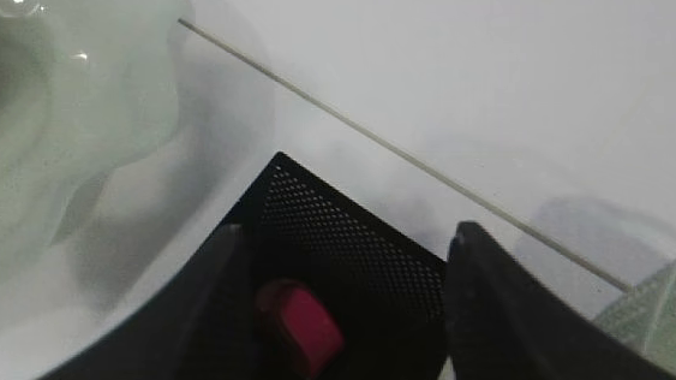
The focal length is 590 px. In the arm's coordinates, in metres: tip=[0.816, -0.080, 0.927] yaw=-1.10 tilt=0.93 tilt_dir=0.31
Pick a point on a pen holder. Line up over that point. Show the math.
Pen holder: pixel (374, 266)
Going straight down, the gripper lands at: (279, 324)
Error right in the image ~ 0.024 m
Error up in the image ~ 0.011 m
Image right, in the arm's axes = (cos(yaw), sin(yaw)) = (cos(-1.10), sin(-1.10)) = (0.454, -0.891)
Image up, in the arm's axes = (-sin(yaw), cos(yaw)) = (0.891, 0.454)
Move = error right * image right + error up * image up = 0.024 * (0.454, -0.891) + 0.011 * (0.891, 0.454) = (0.021, -0.016) m
New position = tip + move = (0.816, -0.080) + (0.021, -0.016) = (0.837, -0.096) m
Length of the move = sqrt(0.021**2 + (-0.016)**2) = 0.026 m
Already lined up (within 0.02 m)? 0.026 >= 0.02, so no
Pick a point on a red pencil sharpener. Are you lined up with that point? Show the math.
Red pencil sharpener: pixel (303, 328)
Going straight down, the gripper lands at: (279, 324)
Error right in the image ~ 0.008 m
Error up in the image ~ -0.001 m
Image right, in the arm's axes = (cos(yaw), sin(yaw)) = (cos(-1.10), sin(-1.10)) = (0.454, -0.891)
Image up, in the arm's axes = (-sin(yaw), cos(yaw)) = (0.891, 0.454)
Move = error right * image right + error up * image up = 0.008 * (0.454, -0.891) + (-0.001) * (0.891, 0.454) = (0.003, -0.008) m
New position = tip + move = (0.816, -0.080) + (0.003, -0.008) = (0.819, -0.088) m
Length of the move = sqrt(0.003**2 + (-0.008)**2) = 0.009 m
Lined up (within 0.02 m)? 0.009 < 0.02, so yes
